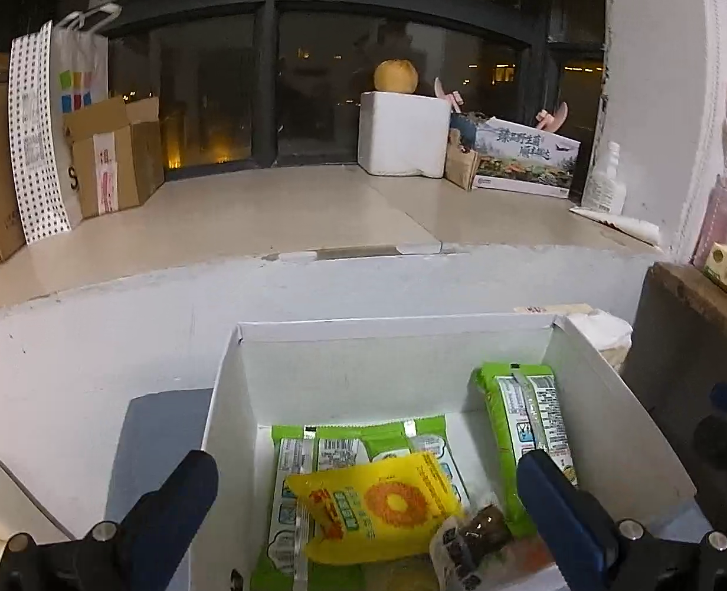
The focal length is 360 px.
Relative to the camera, the yellow packet at 376,505 sits at a depth of 22 centimeters.
Seen from the camera, the long green pack at 524,428 lies at a depth of 26 centimeters.
The distance from the camera to the dark wrapped sweet at 470,535 is 20 centimeters.
By my estimate, the spot at 464,459 is 29 centimeters from the camera.
Of the pale yellow jelly cup at 406,582 and the grey-blue table at 152,441, the one in front from the camera's view is the pale yellow jelly cup.
